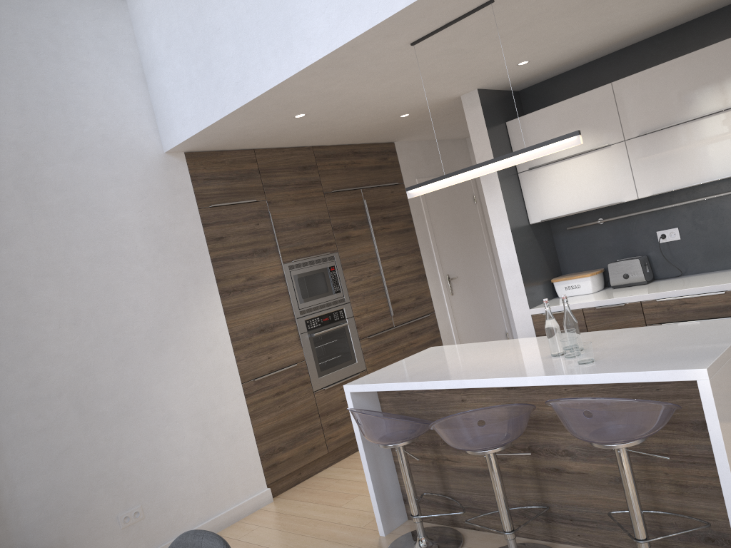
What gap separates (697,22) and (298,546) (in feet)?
13.4

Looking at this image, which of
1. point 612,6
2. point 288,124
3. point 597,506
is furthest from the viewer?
point 288,124

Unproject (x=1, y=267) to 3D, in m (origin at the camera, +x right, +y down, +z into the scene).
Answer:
(-1.98, -0.03, 3.44)

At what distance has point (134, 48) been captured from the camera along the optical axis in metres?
4.21

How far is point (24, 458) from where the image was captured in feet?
11.1

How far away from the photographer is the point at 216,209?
4.46 m

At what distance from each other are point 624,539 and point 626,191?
2.41 metres

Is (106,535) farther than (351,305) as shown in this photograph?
No

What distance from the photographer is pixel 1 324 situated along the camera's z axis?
340cm

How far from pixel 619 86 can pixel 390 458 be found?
2821mm

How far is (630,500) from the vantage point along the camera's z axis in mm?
2354

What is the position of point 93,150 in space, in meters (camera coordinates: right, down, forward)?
(-1.68, -0.76, 3.91)

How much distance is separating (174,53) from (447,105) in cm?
206

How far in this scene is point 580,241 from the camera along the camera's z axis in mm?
4900

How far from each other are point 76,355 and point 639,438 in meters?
2.99

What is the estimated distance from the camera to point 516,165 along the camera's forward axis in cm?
480

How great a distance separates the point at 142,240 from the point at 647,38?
363 centimetres

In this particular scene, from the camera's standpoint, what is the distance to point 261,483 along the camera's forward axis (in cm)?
438

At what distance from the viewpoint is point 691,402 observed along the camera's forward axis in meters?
2.41

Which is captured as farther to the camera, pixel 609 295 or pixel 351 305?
pixel 351 305

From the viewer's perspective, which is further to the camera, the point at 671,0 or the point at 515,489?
the point at 671,0

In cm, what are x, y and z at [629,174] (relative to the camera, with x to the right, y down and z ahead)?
(177, -67, 424)

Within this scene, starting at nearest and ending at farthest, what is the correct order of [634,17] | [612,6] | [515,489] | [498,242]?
[515,489] < [612,6] < [634,17] < [498,242]
